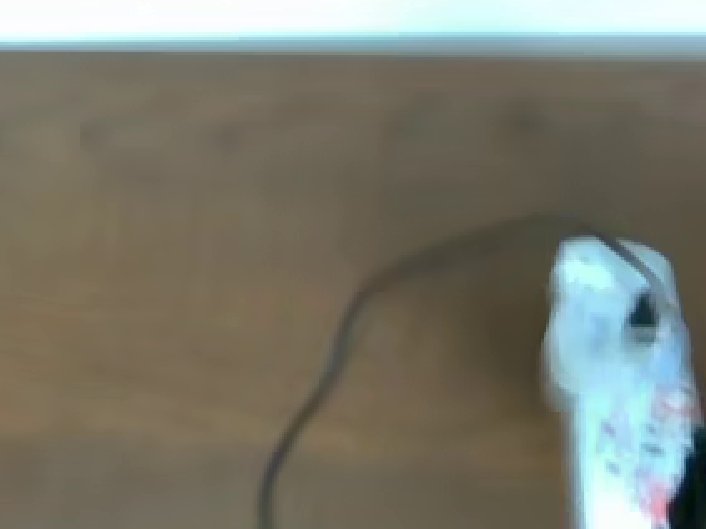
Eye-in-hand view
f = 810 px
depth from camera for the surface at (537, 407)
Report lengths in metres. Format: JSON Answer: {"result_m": 0.510}
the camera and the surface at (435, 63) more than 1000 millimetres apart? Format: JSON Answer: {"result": false}
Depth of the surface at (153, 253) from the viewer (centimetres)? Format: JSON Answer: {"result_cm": 56.4}
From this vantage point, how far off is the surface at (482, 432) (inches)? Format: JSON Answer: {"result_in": 19.7}
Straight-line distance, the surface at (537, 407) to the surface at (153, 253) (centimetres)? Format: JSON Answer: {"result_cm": 27.4}
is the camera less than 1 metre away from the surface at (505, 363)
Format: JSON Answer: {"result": true}
